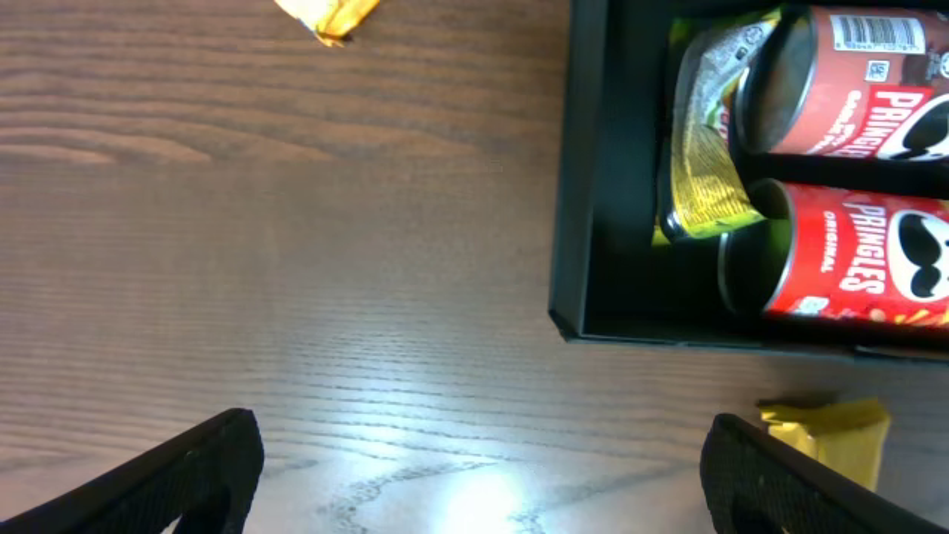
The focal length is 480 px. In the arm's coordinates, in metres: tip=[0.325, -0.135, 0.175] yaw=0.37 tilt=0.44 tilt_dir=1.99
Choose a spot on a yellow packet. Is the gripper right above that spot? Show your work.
Yellow packet: at (835, 432)
Going straight down, the gripper lands at: (484, 320)
Gap right in the picture ≈ 0.184 m
Gap up in the picture ≈ -0.053 m
Picture right, in the arm's axes = (cos(yaw), sin(yaw)) = (cos(0.37), sin(0.37)) = (0.932, 0.362)
Picture up, in the arm's axes = (-sin(yaw), cos(yaw)) = (-0.362, 0.932)
Move = gap right * picture right + gap up * picture up = 0.184 * (0.932, 0.362) + (-0.053) * (-0.362, 0.932) = (0.191, 0.017) m
New position = tip + move = (0.325, -0.135) + (0.191, 0.017) = (0.516, -0.118) m
Distance to move = sqrt(0.191^2 + 0.017^2) = 0.192 m
Lined up (within 0.02 m)? 0.192 >= 0.02, so no
